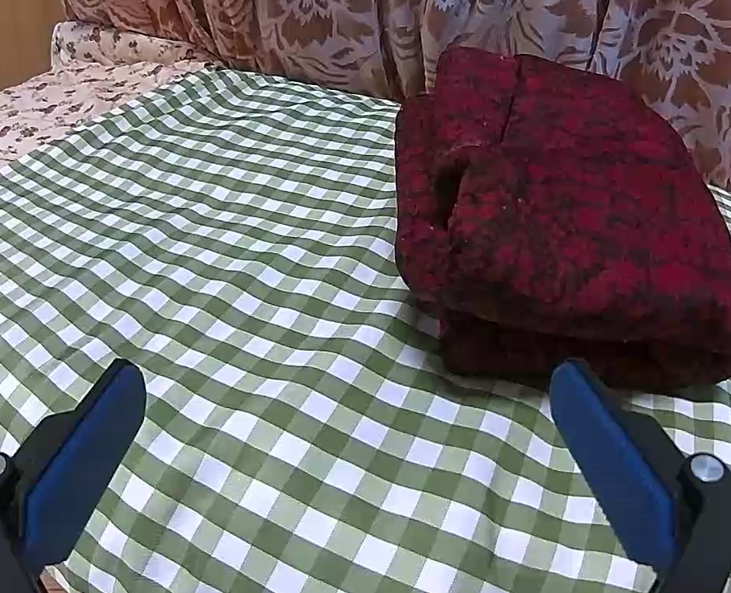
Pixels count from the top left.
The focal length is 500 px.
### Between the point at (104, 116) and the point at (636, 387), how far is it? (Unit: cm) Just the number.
61.9

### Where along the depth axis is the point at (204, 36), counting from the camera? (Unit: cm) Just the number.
64.6

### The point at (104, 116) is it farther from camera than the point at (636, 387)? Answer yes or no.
Yes.

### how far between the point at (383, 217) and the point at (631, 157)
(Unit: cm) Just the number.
19.2

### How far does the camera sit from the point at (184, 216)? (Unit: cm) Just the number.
39.1

